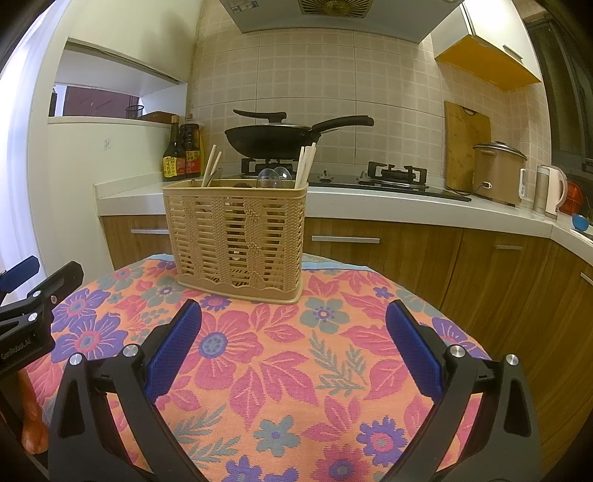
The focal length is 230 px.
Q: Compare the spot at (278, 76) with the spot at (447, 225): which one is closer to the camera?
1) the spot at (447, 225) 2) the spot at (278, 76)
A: 1)
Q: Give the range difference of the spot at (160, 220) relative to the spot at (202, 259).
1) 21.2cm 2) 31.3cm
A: 1)
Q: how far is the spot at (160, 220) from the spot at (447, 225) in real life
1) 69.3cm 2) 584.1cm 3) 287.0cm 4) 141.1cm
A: 1)
